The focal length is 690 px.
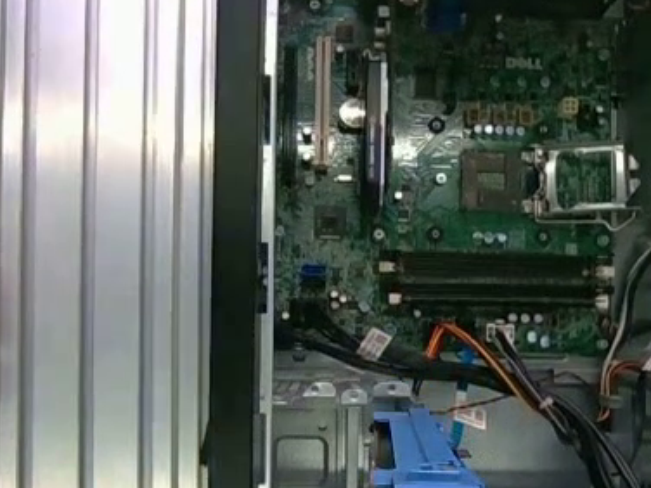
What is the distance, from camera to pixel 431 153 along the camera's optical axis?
477 millimetres

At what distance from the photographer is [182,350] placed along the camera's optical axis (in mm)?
475

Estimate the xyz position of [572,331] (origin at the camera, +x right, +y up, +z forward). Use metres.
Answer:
(0.171, -0.060, 0.461)

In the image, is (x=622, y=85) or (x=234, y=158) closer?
(x=234, y=158)

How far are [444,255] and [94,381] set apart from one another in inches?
9.96

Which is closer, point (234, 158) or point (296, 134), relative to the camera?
point (234, 158)

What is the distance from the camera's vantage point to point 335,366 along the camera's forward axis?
463 mm

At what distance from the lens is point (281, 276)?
46.3 centimetres

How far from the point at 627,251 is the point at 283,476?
0.955ft

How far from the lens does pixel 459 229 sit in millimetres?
470

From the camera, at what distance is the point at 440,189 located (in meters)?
0.474

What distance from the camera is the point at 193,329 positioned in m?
0.477

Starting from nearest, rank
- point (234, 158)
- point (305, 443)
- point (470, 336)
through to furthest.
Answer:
1. point (234, 158)
2. point (470, 336)
3. point (305, 443)

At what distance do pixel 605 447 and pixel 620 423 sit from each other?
0.157ft

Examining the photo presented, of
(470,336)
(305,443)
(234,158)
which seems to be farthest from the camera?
(305,443)

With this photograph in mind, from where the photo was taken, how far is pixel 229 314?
0.304 metres

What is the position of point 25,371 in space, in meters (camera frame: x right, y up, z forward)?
(-0.204, -0.087, 0.477)

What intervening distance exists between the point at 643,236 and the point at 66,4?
43.6 cm

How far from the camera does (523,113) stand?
1.557 feet

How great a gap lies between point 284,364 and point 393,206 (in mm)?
130

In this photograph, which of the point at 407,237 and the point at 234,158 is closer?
the point at 234,158

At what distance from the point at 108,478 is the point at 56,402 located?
62 millimetres

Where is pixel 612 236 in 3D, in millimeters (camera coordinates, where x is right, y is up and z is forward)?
(204, 6, 477)
